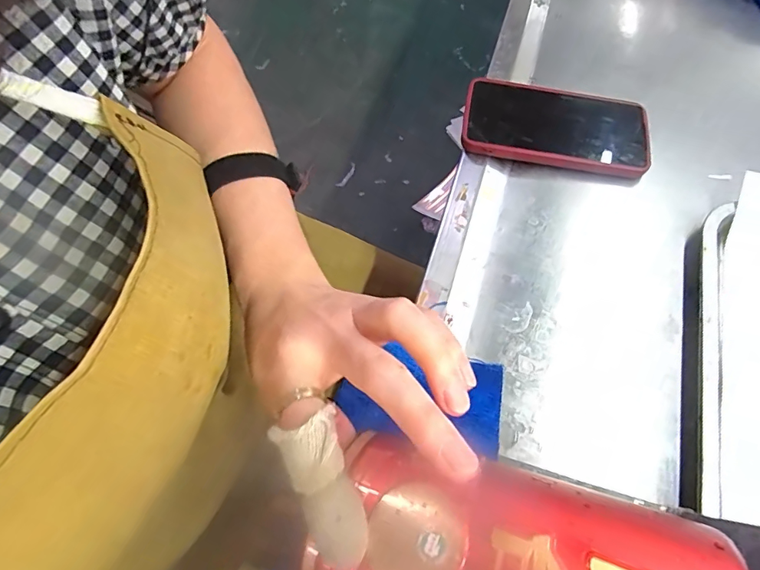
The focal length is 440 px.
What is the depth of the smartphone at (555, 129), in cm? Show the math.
Edges: (462, 117), (650, 147)
Real size across the view ≈ 17.2 cm
Apparent size = √((650 - 462)² + (147 - 117)²) = 190 px
Depth = focal length × real size / apparent size = 440 × 17.2 / 190 = 39.8 cm
